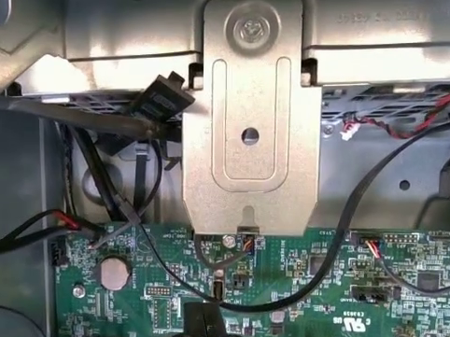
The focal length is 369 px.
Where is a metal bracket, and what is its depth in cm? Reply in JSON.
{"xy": [251, 117], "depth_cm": 13.1}
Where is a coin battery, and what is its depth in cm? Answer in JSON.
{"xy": [116, 273], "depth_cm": 22.7}
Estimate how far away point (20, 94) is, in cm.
14.5
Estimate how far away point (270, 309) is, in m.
0.204
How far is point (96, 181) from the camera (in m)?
0.232
